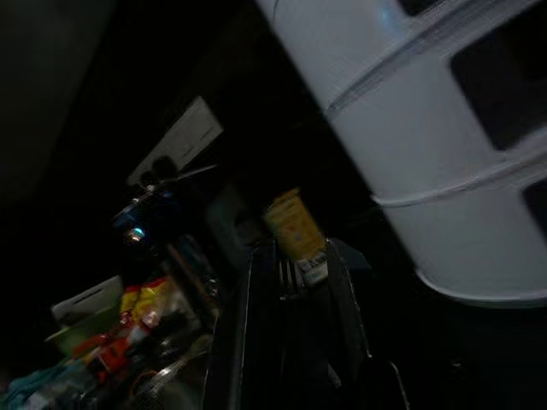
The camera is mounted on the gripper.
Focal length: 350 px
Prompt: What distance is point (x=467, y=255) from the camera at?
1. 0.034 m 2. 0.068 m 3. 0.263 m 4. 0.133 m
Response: 3

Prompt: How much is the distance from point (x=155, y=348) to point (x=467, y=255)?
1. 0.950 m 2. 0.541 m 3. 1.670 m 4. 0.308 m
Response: 2

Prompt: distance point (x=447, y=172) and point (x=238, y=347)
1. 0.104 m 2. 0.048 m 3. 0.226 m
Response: 3

